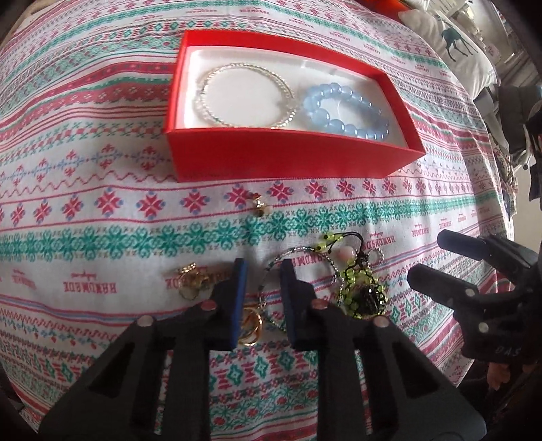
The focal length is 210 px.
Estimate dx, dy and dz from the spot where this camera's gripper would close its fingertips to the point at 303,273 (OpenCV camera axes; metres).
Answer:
(0.027, 0.004, 0.001)

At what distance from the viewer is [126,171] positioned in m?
0.11

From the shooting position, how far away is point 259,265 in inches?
4.91

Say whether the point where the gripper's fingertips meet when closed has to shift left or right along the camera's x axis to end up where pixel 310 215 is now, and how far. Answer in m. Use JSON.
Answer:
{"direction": "right", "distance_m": 0.033}

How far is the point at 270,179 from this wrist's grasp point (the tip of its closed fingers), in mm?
60

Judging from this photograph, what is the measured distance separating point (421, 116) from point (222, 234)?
33.7cm

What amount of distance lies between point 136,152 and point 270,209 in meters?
0.10

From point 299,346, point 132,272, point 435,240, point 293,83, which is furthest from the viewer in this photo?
point 435,240

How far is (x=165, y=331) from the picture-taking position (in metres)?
0.06

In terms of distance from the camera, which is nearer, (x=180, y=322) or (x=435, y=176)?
(x=180, y=322)

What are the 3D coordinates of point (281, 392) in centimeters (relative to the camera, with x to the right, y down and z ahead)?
(1.3, 12.0, 10.1)

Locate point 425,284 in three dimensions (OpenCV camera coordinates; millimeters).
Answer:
(104, 45, 96)

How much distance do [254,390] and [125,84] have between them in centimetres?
24.5

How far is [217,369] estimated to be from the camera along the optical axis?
0.325 ft

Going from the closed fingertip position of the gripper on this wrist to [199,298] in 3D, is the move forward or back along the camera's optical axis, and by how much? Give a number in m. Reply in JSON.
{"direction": "back", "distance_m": 0.019}

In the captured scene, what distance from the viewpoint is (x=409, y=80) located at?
0.850 feet

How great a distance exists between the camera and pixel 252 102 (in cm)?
11.4

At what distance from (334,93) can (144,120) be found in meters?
0.14

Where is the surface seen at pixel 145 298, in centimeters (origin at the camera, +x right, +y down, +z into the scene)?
(-6.6, 4.8, 9.9)

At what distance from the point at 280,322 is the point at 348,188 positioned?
0.11 meters

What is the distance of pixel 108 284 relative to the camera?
0.09 meters

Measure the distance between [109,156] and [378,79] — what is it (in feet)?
0.77

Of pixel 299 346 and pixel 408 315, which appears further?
pixel 408 315

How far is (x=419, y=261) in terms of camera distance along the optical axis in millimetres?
164

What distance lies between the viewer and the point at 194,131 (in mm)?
79

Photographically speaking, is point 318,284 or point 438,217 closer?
point 318,284

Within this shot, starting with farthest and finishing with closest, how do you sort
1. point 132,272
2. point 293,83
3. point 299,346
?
point 293,83 → point 132,272 → point 299,346
